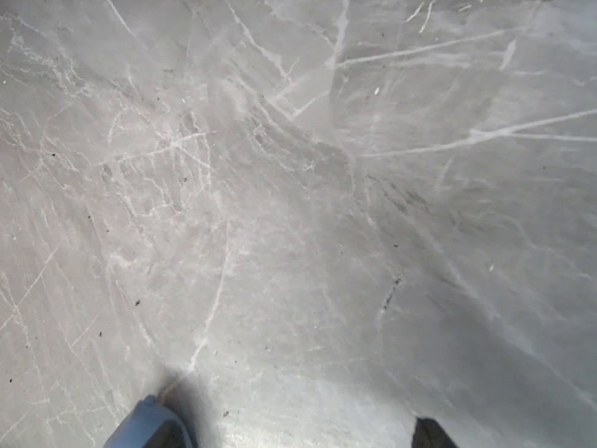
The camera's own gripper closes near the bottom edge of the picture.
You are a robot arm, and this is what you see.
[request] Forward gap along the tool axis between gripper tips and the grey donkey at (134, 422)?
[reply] That'd be 4.4 centimetres.
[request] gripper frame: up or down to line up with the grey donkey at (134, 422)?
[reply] Move down.
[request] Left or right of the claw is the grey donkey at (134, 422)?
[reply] Left.
